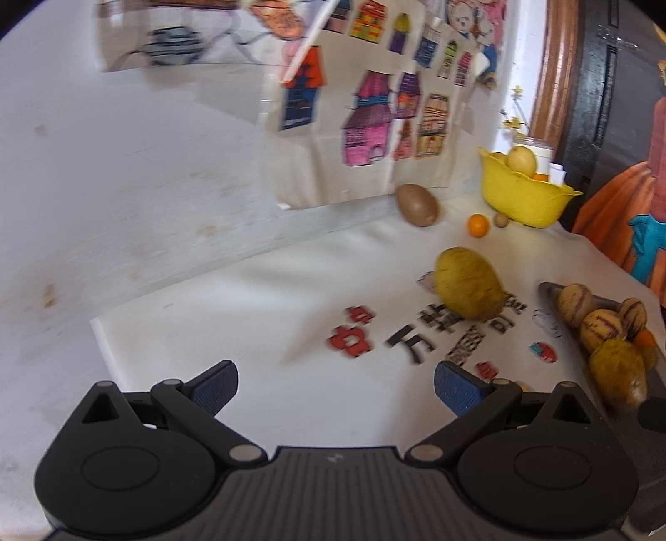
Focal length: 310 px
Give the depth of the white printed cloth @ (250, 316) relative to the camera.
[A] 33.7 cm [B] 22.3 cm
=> B
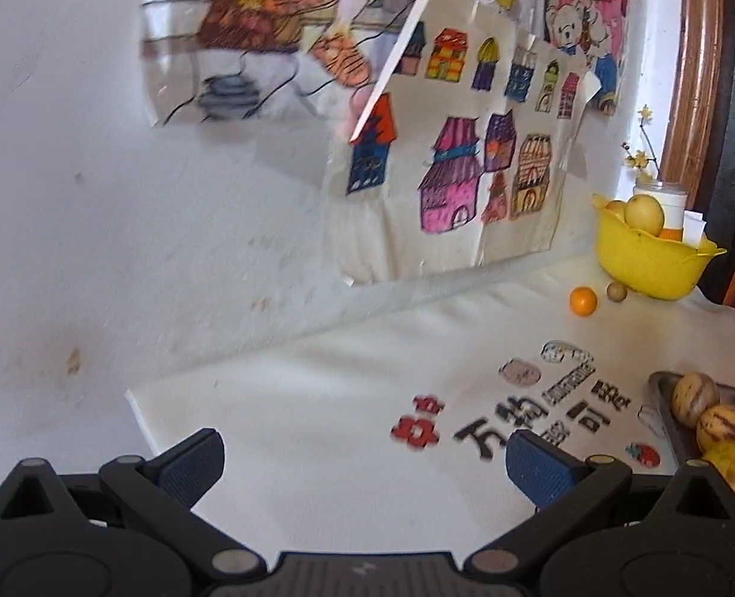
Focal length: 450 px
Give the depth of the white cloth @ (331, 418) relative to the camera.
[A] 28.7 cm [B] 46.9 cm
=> A
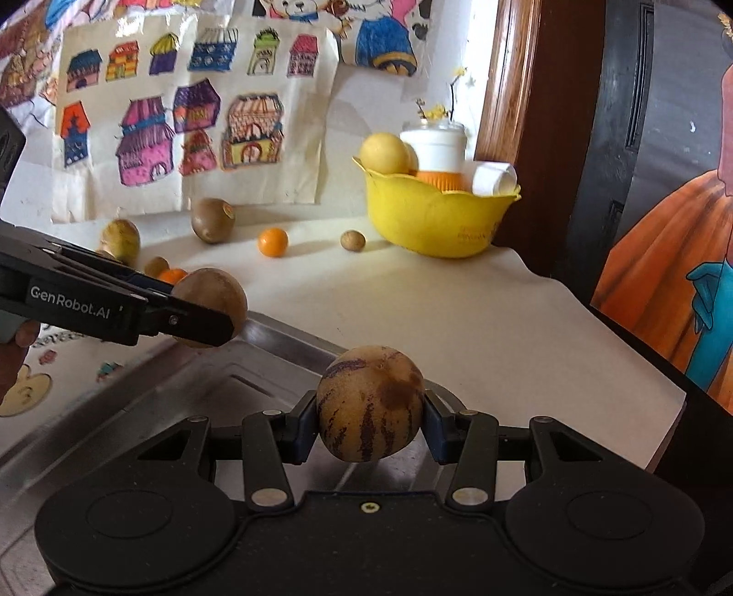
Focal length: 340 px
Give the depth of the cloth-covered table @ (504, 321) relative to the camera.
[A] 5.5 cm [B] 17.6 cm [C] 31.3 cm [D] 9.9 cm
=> C
